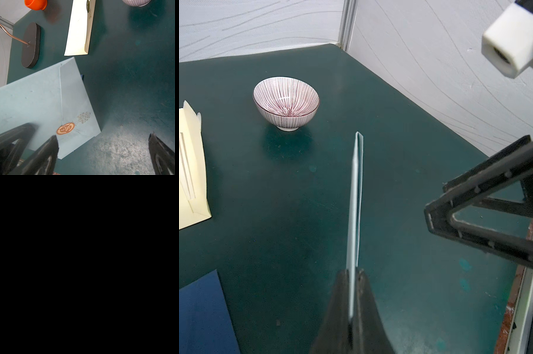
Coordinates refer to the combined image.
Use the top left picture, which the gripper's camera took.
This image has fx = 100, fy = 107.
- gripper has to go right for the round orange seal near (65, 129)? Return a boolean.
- False
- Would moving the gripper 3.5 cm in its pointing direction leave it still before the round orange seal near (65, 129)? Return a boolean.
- True
